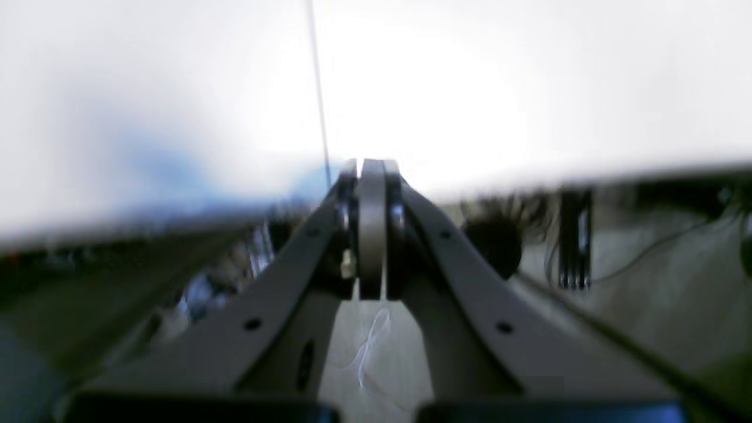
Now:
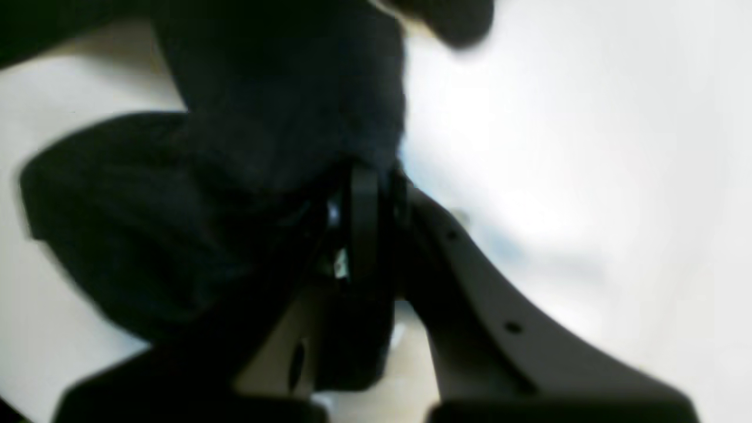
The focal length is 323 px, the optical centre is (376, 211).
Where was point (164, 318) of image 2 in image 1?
out of view
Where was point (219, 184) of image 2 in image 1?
out of view
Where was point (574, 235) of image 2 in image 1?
out of view
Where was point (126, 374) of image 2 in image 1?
on the gripper
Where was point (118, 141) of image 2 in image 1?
out of view
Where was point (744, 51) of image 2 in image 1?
out of view
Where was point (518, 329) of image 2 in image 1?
on the gripper
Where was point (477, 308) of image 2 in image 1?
on the gripper
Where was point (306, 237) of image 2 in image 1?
on the gripper
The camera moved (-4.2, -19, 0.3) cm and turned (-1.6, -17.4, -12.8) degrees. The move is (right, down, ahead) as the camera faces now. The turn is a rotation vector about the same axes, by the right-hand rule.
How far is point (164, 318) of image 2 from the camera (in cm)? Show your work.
Match in image 1: out of view, so can't triangulate
Estimated depth ≈ 13.3 cm
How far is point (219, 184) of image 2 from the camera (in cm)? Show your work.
Match in image 1: out of view, so can't triangulate
Estimated depth ≈ 11.9 cm
